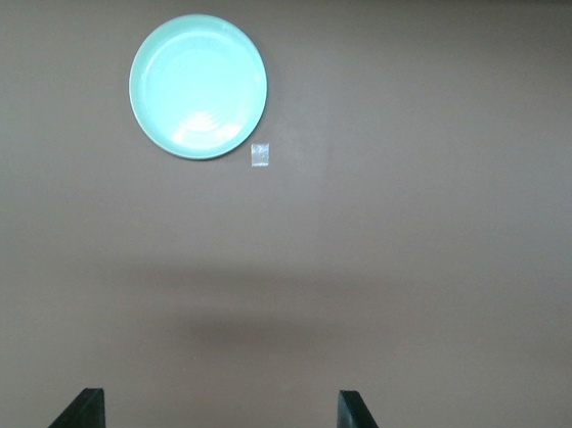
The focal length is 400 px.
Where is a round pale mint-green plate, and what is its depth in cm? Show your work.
Pixel: (198, 82)
Edges: (129, 86), (266, 86)
Size in the image = 266 - 129 = 137 px
Real size: about 18.5 cm
Distance from the camera = focal length * real size / size in the image = 400 * 18.5 / 137 = 54.0 cm
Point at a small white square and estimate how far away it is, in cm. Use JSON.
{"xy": [259, 148], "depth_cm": 54.9}
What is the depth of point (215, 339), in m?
0.591
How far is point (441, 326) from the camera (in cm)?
57.8
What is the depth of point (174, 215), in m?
0.566
